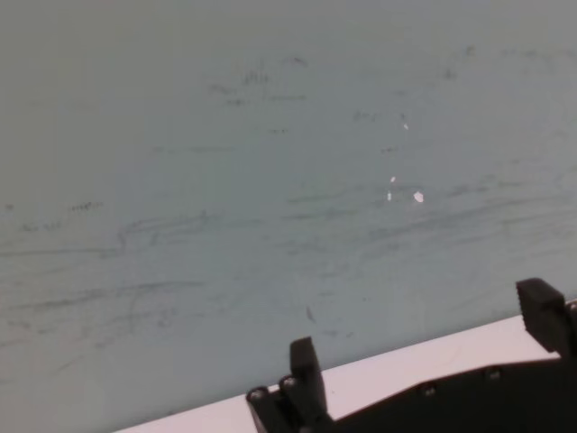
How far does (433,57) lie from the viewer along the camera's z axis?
1.381 feet

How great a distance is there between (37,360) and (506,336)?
1.170 feet

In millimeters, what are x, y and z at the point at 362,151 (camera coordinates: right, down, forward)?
(52, -58, 417)

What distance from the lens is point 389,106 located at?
1.368ft

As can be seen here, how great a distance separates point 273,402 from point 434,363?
29.1 centimetres

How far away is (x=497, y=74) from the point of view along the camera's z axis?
0.441 m

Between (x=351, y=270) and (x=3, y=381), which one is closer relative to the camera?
(x=3, y=381)

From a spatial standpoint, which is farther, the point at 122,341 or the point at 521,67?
the point at 521,67

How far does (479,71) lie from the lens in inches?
17.15

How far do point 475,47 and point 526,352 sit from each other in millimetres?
241

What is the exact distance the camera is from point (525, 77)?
1.476 ft

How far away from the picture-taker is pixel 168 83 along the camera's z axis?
0.364 metres

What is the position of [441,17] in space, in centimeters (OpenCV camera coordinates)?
(11.1, -15.9, 41.7)

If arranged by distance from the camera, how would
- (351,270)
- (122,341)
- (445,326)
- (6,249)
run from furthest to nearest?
1. (445,326)
2. (351,270)
3. (122,341)
4. (6,249)

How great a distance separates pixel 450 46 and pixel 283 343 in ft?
0.868

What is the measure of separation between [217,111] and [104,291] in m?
0.147

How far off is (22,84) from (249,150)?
0.149 meters

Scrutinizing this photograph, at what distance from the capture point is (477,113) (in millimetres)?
442

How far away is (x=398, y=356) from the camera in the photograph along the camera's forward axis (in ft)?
1.444

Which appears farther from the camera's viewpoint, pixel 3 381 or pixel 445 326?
pixel 445 326

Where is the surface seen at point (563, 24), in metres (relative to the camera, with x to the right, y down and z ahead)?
(0.222, -0.167, 0.452)

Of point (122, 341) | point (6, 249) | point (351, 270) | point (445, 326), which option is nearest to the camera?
point (6, 249)

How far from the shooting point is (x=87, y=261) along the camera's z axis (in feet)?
1.208
